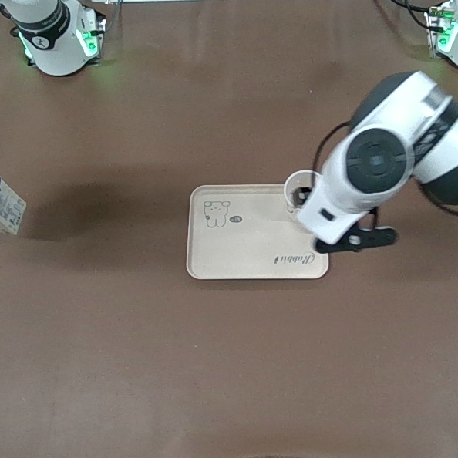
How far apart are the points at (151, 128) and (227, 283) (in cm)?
43.2
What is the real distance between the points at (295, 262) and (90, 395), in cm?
49.7
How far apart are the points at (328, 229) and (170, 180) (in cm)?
59.7
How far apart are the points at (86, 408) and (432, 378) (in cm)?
68.9
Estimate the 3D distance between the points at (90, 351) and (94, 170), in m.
0.42
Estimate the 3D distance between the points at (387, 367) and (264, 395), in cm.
25.2
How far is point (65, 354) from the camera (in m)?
1.04
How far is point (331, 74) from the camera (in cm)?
127.0
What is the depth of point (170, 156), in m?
1.20
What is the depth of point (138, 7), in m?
1.36
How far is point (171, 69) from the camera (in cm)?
129.0
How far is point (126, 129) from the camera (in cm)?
122.8
